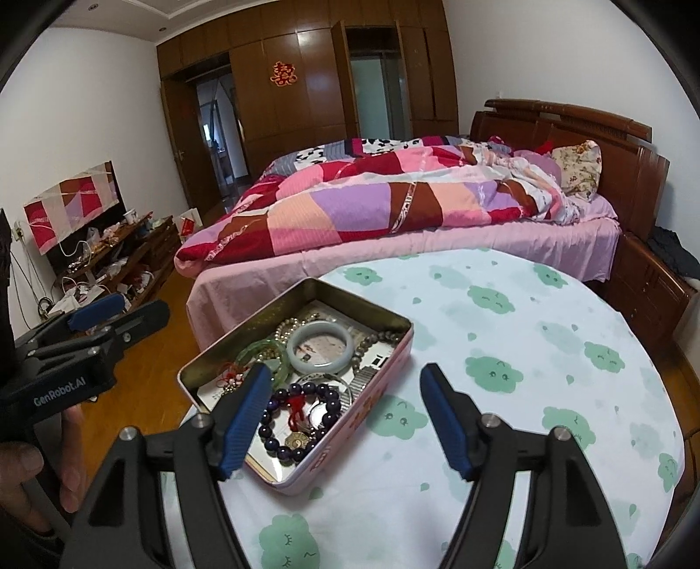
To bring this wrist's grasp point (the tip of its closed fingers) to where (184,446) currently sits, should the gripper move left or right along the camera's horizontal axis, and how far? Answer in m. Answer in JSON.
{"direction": "left", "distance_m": 0.048}

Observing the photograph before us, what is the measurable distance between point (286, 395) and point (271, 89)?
3.323 metres

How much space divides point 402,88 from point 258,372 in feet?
11.170

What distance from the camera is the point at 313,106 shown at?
2.509 meters

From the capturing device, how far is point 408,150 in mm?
1082

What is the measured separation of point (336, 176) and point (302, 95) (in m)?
2.362

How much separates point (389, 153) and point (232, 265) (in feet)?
2.675

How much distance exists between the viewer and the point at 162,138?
2.198m

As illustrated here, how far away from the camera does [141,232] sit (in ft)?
5.328

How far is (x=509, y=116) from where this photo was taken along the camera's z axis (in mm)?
1549

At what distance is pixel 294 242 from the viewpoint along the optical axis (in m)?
0.806

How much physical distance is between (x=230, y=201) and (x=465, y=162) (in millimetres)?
3479

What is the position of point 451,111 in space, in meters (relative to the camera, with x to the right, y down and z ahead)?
(1.389, -2.357, 2.565)

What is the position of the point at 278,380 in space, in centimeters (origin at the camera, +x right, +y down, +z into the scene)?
(-6.2, 8.1, 25.2)

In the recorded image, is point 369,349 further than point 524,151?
No

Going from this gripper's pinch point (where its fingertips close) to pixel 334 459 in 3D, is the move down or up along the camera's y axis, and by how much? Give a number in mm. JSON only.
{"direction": "down", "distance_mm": 103}

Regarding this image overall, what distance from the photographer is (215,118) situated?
3338 millimetres

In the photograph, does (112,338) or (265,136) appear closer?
(112,338)

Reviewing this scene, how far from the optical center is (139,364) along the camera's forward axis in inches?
44.77

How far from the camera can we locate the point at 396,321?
0.277m

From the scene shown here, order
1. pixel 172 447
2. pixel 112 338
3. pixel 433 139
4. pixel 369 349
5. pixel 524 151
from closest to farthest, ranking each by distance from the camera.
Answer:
1. pixel 172 447
2. pixel 112 338
3. pixel 369 349
4. pixel 524 151
5. pixel 433 139

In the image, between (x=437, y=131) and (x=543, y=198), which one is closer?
(x=543, y=198)

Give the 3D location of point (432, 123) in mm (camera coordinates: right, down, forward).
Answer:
(1108, -2149, 2637)

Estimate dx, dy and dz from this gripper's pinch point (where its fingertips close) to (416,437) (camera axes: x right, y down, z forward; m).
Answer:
(0.065, 0.086, 0.079)

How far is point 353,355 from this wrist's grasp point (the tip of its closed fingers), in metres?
0.155

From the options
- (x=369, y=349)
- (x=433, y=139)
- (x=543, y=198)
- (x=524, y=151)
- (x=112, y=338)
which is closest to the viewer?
(x=112, y=338)

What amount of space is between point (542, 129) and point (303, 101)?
248.9 centimetres
